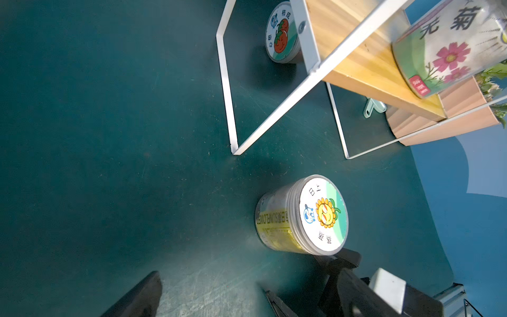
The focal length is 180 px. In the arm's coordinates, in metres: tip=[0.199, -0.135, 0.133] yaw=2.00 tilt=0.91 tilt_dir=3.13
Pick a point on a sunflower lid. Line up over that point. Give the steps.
Sunflower lid: at (323, 210)
Going straight down, the gripper lands at: (197, 250)
Error right in the picture ≈ 0.099 m
Error up in the picture ≈ 0.037 m
Picture right, in the arm's axes = (cos(yaw), sin(yaw)) = (cos(2.00), sin(2.00)) = (-0.416, 0.909)
Picture up, in the arm's axes = (-sin(yaw), cos(yaw)) = (-0.909, -0.416)
Move = error right × picture right + error up × picture up = 0.099 × (-0.416, 0.909) + 0.037 × (-0.909, -0.416) = (-0.075, 0.075) m
Target = tip + move = (0.199, -0.135) + (-0.075, 0.075) = (0.124, -0.060) m
Distance to move = √((-0.075)² + 0.075²) = 0.106 m
Already lined up (within 0.02 m)? 0.106 ≥ 0.02, so no
